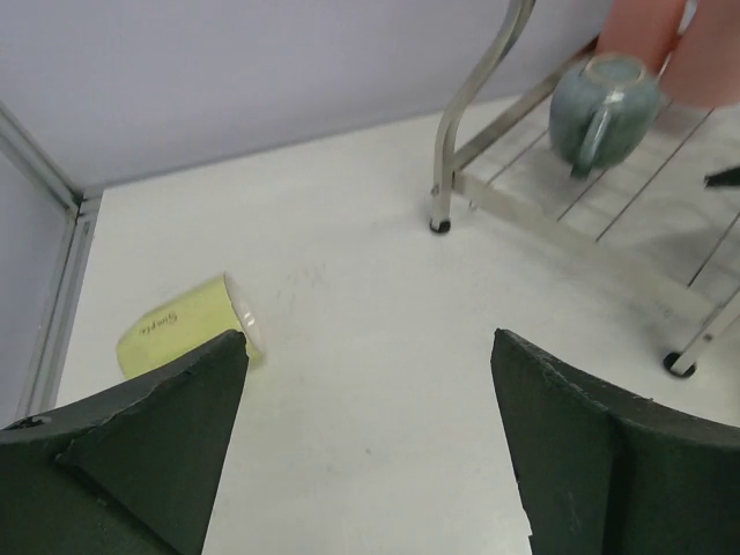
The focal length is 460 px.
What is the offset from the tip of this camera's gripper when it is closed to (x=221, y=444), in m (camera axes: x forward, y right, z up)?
(-0.026, -0.041, -0.026)

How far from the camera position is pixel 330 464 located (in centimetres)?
37.7

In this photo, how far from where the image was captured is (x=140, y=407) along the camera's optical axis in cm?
8.2

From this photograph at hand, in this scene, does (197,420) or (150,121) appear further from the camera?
(150,121)

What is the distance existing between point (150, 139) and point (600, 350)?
1.984 ft

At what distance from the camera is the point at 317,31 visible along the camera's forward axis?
1.796ft

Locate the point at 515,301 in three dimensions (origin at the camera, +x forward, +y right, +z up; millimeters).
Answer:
(445, 142, -19)

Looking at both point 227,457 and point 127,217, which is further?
point 127,217

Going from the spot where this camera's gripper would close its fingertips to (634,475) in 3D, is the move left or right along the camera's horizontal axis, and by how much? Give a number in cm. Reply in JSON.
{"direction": "right", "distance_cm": 4.0}

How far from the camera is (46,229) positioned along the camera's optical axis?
0.607 m

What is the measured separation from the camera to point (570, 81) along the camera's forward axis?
432mm

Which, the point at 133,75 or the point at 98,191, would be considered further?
the point at 98,191

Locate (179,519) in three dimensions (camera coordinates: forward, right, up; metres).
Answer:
(0.097, -0.041, -0.051)

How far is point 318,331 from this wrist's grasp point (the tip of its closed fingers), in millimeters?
309

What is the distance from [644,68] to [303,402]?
0.443m

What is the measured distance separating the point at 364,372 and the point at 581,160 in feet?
0.920

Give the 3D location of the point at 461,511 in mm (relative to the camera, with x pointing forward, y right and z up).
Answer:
(345, 70, -176)

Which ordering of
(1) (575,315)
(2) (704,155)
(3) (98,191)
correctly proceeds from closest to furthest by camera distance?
(1) (575,315), (2) (704,155), (3) (98,191)

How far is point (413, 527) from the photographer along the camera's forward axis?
0.342m

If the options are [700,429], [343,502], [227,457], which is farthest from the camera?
[227,457]

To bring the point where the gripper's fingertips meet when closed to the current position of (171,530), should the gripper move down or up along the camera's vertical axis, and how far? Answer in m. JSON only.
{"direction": "down", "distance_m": 0.034}

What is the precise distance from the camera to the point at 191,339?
14.93 inches

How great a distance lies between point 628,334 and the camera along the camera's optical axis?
412 mm

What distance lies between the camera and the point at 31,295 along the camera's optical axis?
1.812ft

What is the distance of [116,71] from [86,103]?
6.2 centimetres

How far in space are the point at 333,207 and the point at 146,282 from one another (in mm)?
234

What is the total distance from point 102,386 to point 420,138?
0.474 meters
